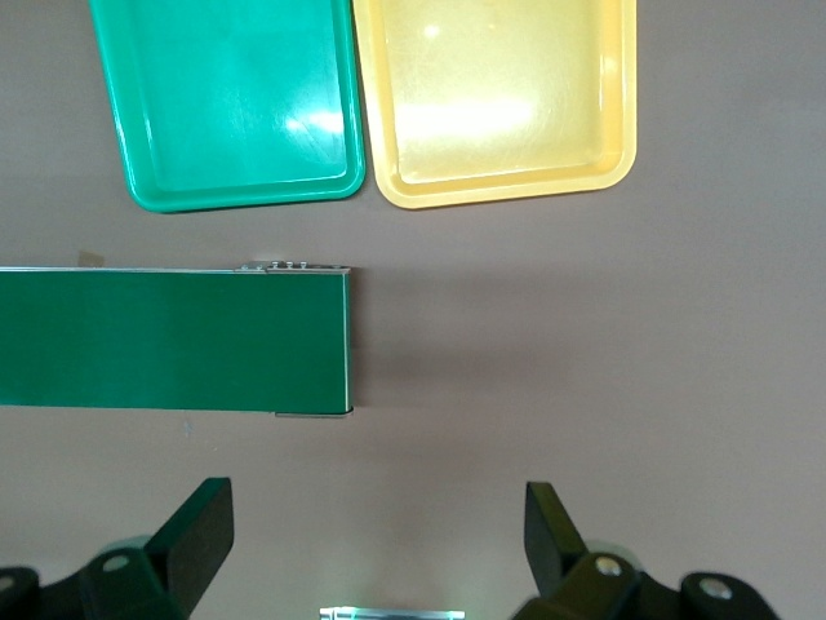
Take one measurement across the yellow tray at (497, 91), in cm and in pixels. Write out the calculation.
Actual size ≈ 26.8 cm
Edge pixels: (368, 104), (636, 104)
Size in pixels = 636 - 368 = 268 px
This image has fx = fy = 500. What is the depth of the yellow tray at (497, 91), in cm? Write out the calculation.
Distance from the camera = focal length * actual size / size in pixels = 500 * 26.8 / 268 = 50.0 cm
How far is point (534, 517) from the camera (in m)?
0.14
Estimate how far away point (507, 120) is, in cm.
51.9
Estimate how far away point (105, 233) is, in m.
0.56
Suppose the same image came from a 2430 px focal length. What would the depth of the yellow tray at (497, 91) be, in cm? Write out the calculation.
Distance from the camera = focal length * actual size / size in pixels = 2430 * 26.8 / 268 = 243.0 cm
